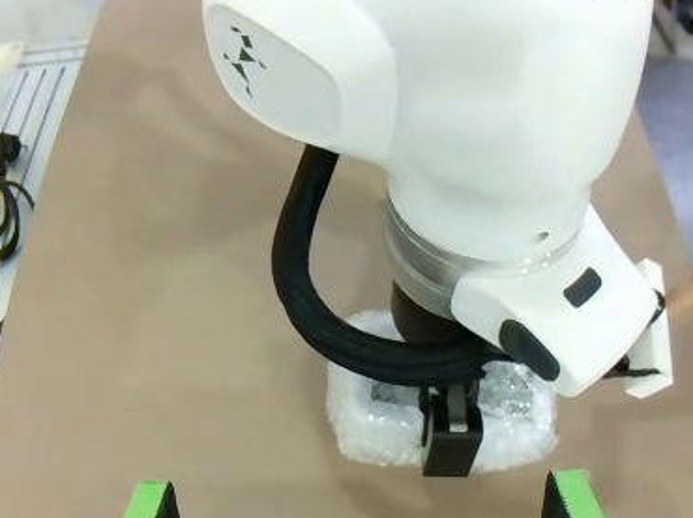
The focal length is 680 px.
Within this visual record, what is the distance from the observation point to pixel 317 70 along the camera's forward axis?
21.3cm

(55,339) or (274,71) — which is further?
(55,339)

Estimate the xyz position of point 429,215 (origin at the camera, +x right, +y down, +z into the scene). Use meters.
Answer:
(0.031, -0.016, 0.256)

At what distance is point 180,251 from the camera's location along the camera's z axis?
56.5cm

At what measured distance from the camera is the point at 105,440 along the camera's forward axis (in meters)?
0.471

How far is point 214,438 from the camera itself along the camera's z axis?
1.552ft

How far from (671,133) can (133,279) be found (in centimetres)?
184.4

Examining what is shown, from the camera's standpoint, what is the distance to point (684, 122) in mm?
1948

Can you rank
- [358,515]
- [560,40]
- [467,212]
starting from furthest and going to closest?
[358,515], [467,212], [560,40]

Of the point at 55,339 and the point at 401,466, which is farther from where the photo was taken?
the point at 55,339

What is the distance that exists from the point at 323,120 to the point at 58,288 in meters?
0.400

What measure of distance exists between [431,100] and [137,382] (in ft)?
1.214

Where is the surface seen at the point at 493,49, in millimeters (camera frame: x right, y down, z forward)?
(43, -62, 192)

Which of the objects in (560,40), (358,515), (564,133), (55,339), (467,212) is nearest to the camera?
(560,40)

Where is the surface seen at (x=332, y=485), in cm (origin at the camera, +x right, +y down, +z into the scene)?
(-1.0, 15.6, 45.4)

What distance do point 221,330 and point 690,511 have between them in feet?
1.260

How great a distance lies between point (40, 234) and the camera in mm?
578

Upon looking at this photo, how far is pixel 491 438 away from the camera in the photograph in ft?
1.356

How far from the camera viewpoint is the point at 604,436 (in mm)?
469

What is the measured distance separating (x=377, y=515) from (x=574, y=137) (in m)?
0.318

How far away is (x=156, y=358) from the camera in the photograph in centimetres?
51.0

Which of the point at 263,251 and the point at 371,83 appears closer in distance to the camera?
the point at 371,83

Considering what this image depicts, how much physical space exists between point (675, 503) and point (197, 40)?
65.4 cm
